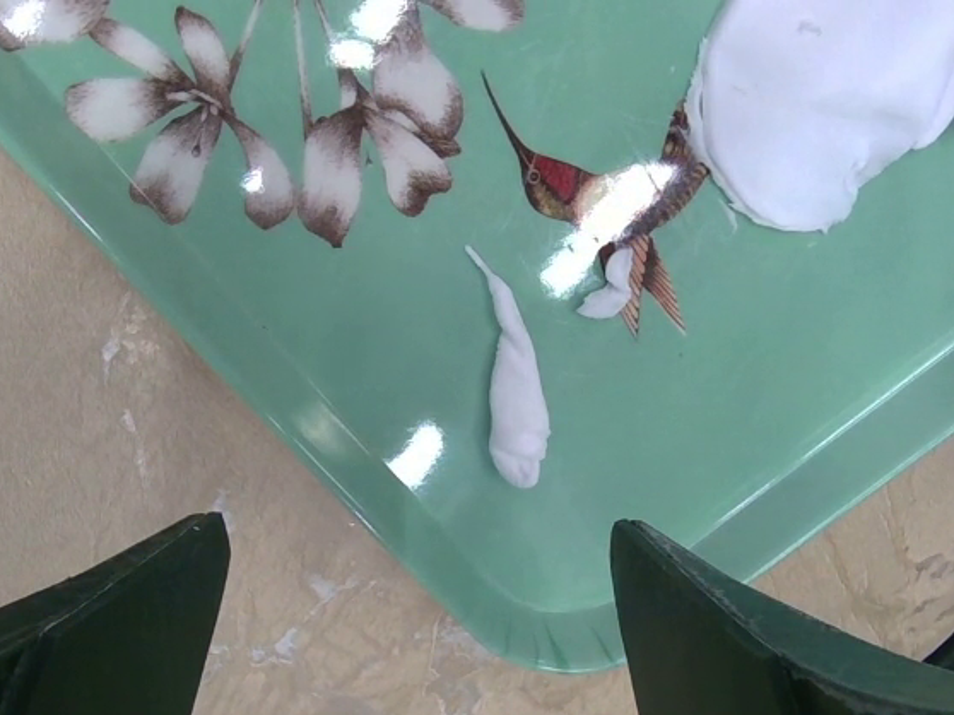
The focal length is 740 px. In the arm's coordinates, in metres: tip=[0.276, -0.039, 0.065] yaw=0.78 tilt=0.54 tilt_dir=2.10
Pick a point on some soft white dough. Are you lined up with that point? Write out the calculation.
Soft white dough: at (835, 81)
Spot straight below the gripper: (394, 443)
Error right in the image ~ 0.110 m
Error up in the image ~ 0.093 m
Image right, in the arm's axes = (cos(yaw), sin(yaw)) = (cos(0.78), sin(0.78)) = (0.711, 0.703)
Image up, in the arm's axes = (-sin(yaw), cos(yaw)) = (-0.703, 0.711)
Move = error right * image right + error up * image up = 0.110 * (0.711, 0.703) + 0.093 * (-0.703, 0.711) = (0.013, 0.143) m
Goal = tip + move = (0.276, -0.039) + (0.013, 0.143) = (0.289, 0.104) m
Length of the move = sqrt(0.013**2 + 0.143**2) = 0.144 m
Lined up (within 0.02 m)? 0.144 >= 0.02, so no
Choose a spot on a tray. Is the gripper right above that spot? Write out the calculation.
Tray: at (734, 426)
Spot straight below the gripper: (394, 443)
Error right in the image ~ 0.101 m
Error up in the image ~ 0.000 m
Image right, in the arm's axes = (cos(yaw), sin(yaw)) = (cos(0.78), sin(0.78)) = (0.711, 0.703)
Image up, in the arm's axes = (-sin(yaw), cos(yaw)) = (-0.703, 0.711)
Move = error right * image right + error up * image up = 0.101 * (0.711, 0.703) + 0.000 * (-0.703, 0.711) = (0.072, 0.071) m
Goal = tip + move = (0.276, -0.039) + (0.072, 0.071) = (0.348, 0.032) m
Length of the move = sqrt(0.072**2 + 0.071**2) = 0.101 m
Lined up (within 0.02 m)? 0.101 >= 0.02, so no
